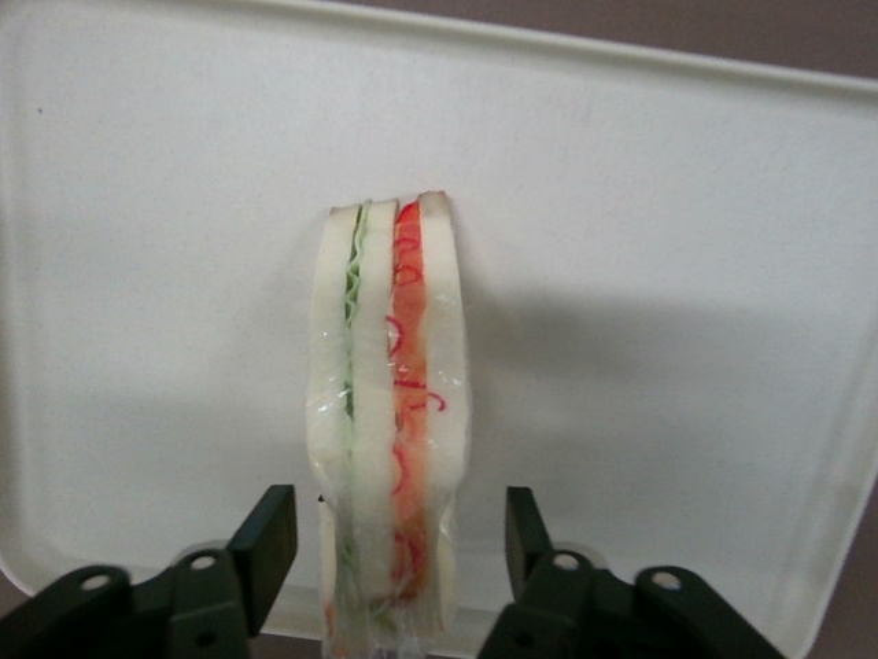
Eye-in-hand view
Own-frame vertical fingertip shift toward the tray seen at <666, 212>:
Up
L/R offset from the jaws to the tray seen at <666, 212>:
Right 100 millimetres
